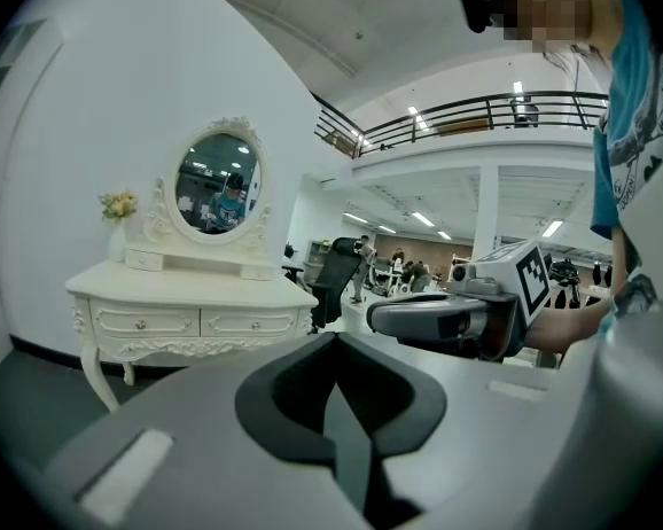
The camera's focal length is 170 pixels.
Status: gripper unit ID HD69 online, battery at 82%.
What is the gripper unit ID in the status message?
HD69
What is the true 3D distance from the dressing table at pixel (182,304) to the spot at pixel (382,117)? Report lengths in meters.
4.43 meters
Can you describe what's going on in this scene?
A white dressing table with an oval mirror and a vase of flowers stands against a pale wall in a large, bright indoor space. On the right, a person in a blue top is by a device with a black and white square marker on it. Farther back there are people among desks and chairs, with a railed upper level above.
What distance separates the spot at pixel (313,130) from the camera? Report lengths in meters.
0.99 meters
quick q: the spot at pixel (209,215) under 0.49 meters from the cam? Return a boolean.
false
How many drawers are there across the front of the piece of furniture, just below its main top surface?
There are two drawers below the main top.
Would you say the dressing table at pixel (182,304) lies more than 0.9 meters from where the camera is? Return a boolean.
false
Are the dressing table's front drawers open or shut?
They are shut.
